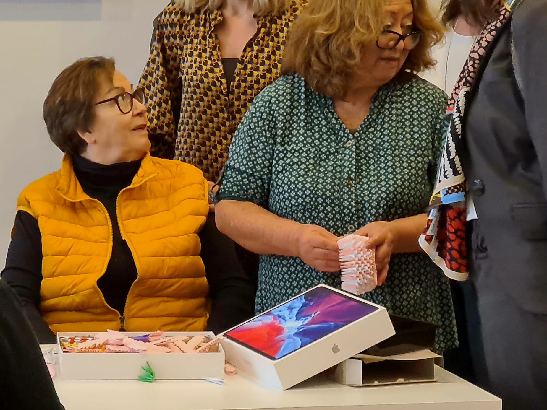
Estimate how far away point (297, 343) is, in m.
5.483
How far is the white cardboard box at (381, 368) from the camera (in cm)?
552.6
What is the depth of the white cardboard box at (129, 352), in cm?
551.6
